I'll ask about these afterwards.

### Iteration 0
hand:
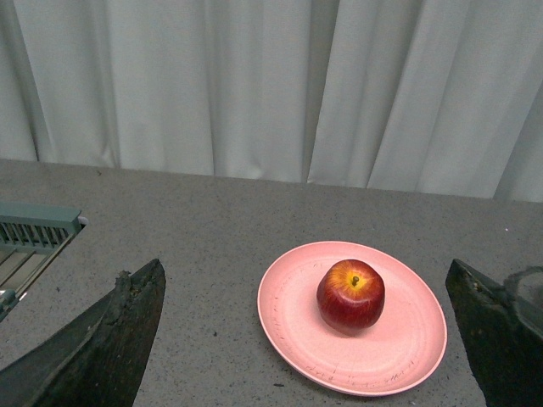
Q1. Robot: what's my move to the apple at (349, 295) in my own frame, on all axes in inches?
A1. right by 3.0, down by 7.9 and forward by 7.7

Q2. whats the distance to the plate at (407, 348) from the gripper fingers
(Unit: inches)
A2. 14.1


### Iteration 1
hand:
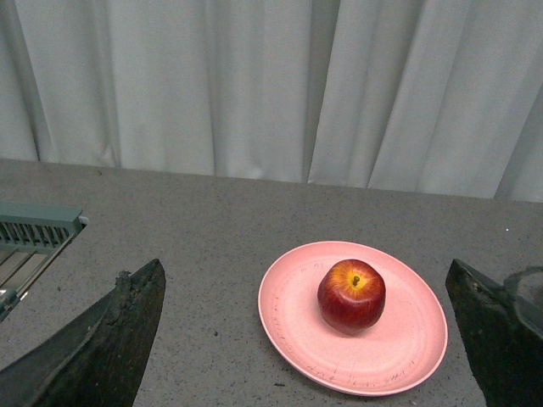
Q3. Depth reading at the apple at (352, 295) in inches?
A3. 14.6


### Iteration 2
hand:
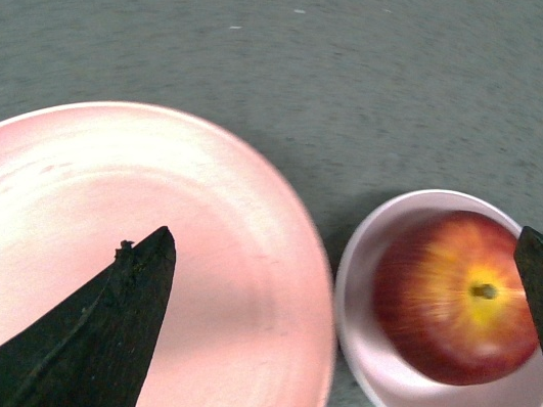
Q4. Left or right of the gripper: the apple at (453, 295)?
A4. right

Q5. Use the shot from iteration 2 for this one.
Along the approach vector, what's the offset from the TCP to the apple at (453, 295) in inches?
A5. 1.7

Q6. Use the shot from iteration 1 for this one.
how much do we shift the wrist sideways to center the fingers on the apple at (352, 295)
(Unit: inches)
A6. right by 3.1

